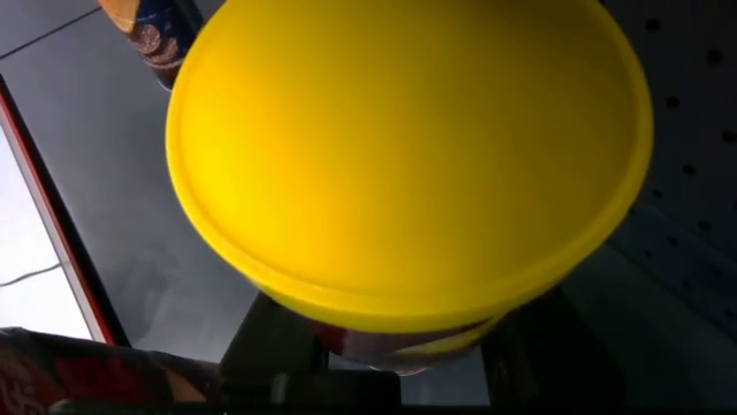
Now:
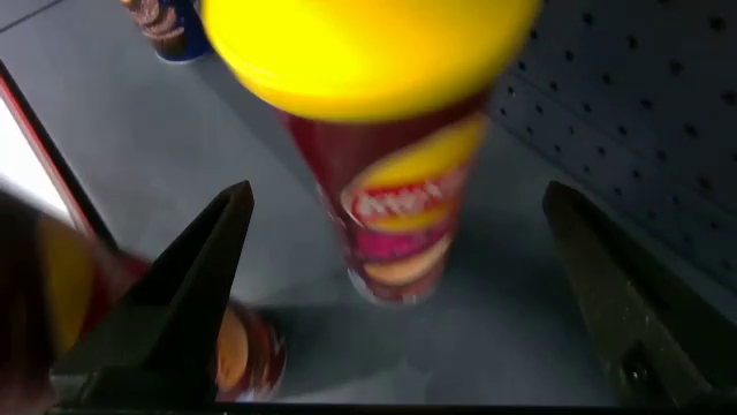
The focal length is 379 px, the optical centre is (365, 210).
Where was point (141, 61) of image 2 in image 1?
[146, 88]
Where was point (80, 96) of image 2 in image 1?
[81, 123]
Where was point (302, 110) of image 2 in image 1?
moved
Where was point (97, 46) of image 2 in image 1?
[103, 71]
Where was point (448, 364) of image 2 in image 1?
out of view
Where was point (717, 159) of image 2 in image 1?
out of view
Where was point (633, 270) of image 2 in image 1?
on the gripper
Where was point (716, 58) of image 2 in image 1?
out of view
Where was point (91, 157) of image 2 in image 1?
[86, 190]
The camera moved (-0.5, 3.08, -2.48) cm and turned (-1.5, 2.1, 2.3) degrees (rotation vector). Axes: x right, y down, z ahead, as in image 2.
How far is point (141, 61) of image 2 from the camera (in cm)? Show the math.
Same point in image 1: (146, 88)
Lens distortion: small
Corrected for the turn = (146, 88) rotated by (1.5, -2.1, -2.3) degrees = (120, 84)
Shift in y = 84 − 61 = 23 px
Pixels from centre = 84 − 210 = -126 px
Depth = (focal length × move down − pixels from centre × move ahead) ÷ shift = (379 × 3.08 − (-126) × (-2.48)) ÷ 23 = (1167.32 − 312.48) ÷ 23 = 854.84 ÷ 23 = 37.2 cm
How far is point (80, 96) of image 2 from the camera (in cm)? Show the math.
Same point in image 1: (81, 123)
Lens distortion: small
Corrected for the turn = (81, 123) rotated by (1.5, -2.1, -2.3) degrees = (53, 122)
Shift in x = 53 − 80 = -27 px
Pixels from centre = 53 − 365 = -312 px
Depth = (focal length × move right − pixels from centre × move ahead) ÷ shift = (379 × (-0.5) − (-312) × (-2.48)) ÷ (-27) = (-189.5 − 773.76) ÷ (-27) = -963.26 ÷ (-27) = 35.7 cm
